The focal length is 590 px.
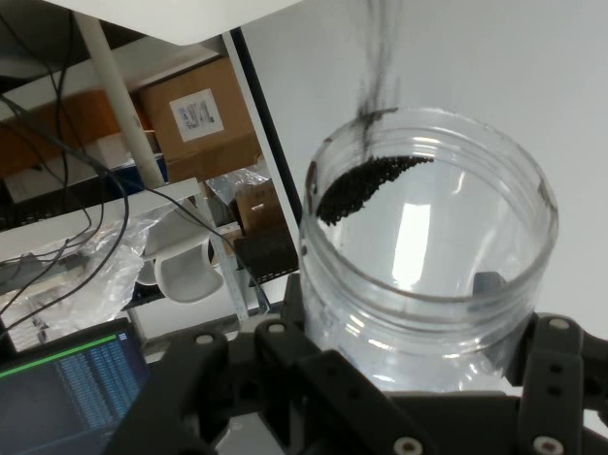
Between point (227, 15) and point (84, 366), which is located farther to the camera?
point (84, 366)

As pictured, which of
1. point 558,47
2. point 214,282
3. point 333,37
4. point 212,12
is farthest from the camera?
point 214,282

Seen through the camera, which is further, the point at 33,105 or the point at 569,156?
the point at 33,105

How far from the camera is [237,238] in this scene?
5.929 feet

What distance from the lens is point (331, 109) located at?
3.452 feet

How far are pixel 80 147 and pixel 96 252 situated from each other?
70.5 centimetres

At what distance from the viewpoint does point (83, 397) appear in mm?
966

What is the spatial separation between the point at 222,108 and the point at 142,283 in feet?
4.228

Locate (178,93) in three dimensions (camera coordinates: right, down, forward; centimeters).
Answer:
(-28.0, -29.9, 131.1)

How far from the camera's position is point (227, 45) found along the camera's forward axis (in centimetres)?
104.6

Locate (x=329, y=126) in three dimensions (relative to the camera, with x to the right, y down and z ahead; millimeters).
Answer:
(46, -182, 1055)

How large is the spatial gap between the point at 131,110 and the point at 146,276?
134.7 cm

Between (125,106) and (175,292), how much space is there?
4.379 ft

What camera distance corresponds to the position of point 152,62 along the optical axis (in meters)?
1.159

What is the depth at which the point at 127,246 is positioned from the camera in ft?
6.118

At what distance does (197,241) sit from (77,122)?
43.33 inches

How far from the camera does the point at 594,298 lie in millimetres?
993

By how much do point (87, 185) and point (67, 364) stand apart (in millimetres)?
468

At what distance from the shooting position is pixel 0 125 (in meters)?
1.198

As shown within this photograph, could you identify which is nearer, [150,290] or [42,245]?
[42,245]

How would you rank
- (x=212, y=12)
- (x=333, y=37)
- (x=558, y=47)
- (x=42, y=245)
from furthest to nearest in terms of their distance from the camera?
(x=333, y=37), (x=558, y=47), (x=42, y=245), (x=212, y=12)

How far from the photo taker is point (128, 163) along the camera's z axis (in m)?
1.293

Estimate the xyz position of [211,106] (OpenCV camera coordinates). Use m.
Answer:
(-0.204, -0.268, 1.294)
